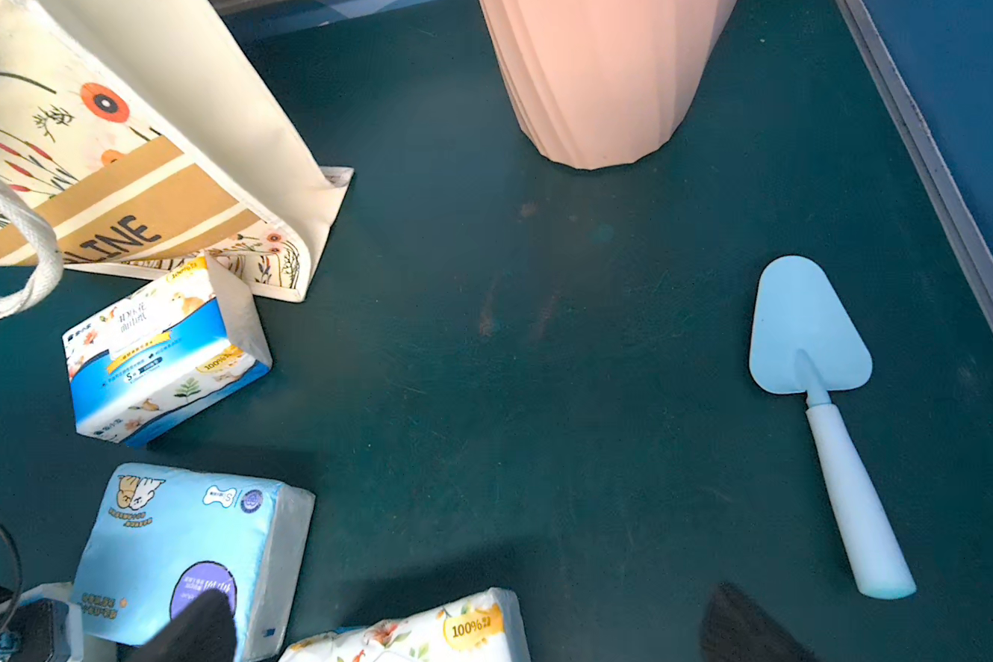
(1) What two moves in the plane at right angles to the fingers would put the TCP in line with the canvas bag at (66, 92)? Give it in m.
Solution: left 0.233 m; up 0.076 m
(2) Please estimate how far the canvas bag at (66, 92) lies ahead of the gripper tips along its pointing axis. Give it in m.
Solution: 0.259 m
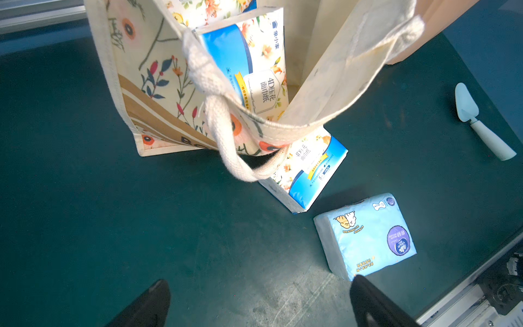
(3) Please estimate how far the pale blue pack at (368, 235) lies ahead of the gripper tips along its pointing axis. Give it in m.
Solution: 0.154 m
